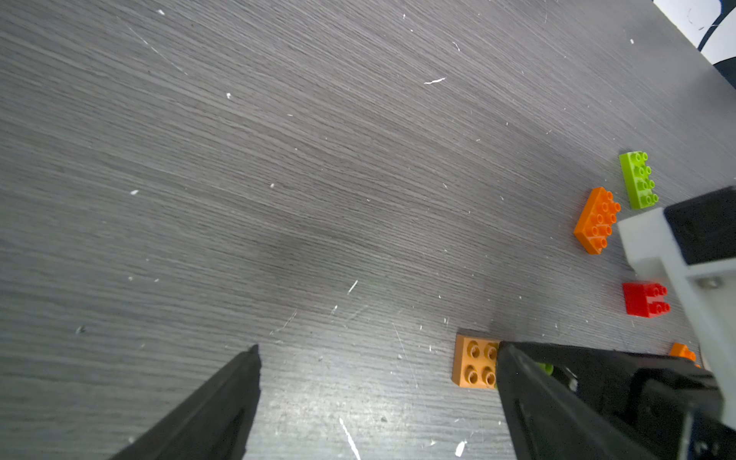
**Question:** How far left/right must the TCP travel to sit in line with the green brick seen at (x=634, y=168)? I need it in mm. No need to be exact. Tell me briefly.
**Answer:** Maybe 312 mm right.

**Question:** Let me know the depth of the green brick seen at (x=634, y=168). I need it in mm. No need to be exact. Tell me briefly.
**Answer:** Looks like 306 mm.

